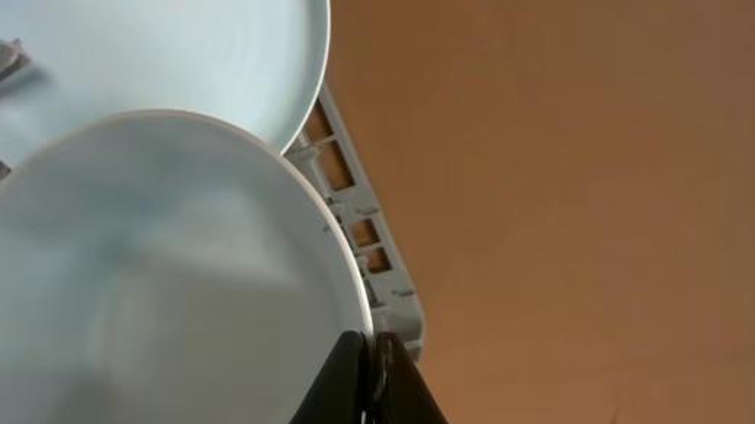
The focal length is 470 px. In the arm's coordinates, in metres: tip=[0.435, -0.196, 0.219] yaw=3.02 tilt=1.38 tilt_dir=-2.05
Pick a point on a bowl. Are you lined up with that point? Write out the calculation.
Bowl: pixel (125, 312)
Where the gripper would land if lowered vertically: (52, 416)
Error right in the image ≈ 0.003 m
Error up in the image ≈ 0.031 m
Image right, in the arm's axes = (cos(yaw), sin(yaw)) = (cos(3.02), sin(3.02)) = (-0.993, 0.121)
Image up, in the arm's axes = (-sin(yaw), cos(yaw)) = (-0.121, -0.993)
Move = error right * image right + error up * image up = 0.003 * (-0.993, 0.121) + 0.031 * (-0.121, -0.993) = (-0.007, -0.030) m
Goal = tip + move = (0.435, -0.196) + (-0.007, -0.030) = (0.428, -0.226) m
Distance to move = sqrt((-0.007)^2 + (-0.030)^2) = 0.031 m
Lined up (within 0.02 m)? 0.031 >= 0.02, so no
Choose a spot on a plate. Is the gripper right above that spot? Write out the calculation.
Plate: pixel (125, 21)
Where the gripper would land if lowered vertically: (52, 416)
Error right in the image ≈ -0.035 m (measured parallel to the ground, though from here the point appears right of the landing spot)
Error up in the image ≈ 0.174 m
Image right, in the arm's axes = (cos(yaw), sin(yaw)) = (cos(3.02), sin(3.02)) = (-0.993, 0.121)
Image up, in the arm's axes = (-sin(yaw), cos(yaw)) = (-0.121, -0.993)
Move = error right * image right + error up * image up = -0.035 * (-0.993, 0.121) + 0.174 * (-0.121, -0.993) = (0.014, -0.177) m
Goal = tip + move = (0.435, -0.196) + (0.014, -0.177) = (0.449, -0.373) m
Distance to move = sqrt(0.014^2 + (-0.177)^2) = 0.178 m
Lined up (within 0.02 m)? 0.178 >= 0.02, so no
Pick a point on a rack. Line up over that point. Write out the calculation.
Rack: pixel (372, 262)
Where the gripper would land if lowered vertically: (52, 416)
Error right in the image ≈ 0.285 m
Error up in the image ≈ 0.225 m
Image right, in the arm's axes = (cos(yaw), sin(yaw)) = (cos(3.02), sin(3.02)) = (-0.993, 0.121)
Image up, in the arm's axes = (-sin(yaw), cos(yaw)) = (-0.121, -0.993)
Move = error right * image right + error up * image up = 0.285 * (-0.993, 0.121) + 0.225 * (-0.121, -0.993) = (-0.310, -0.189) m
Goal = tip + move = (0.435, -0.196) + (-0.310, -0.189) = (0.125, -0.385) m
Distance to move = sqrt((-0.310)^2 + (-0.189)^2) = 0.363 m
Lined up before moving (within 0.02 m)? 0.363 >= 0.02, so no
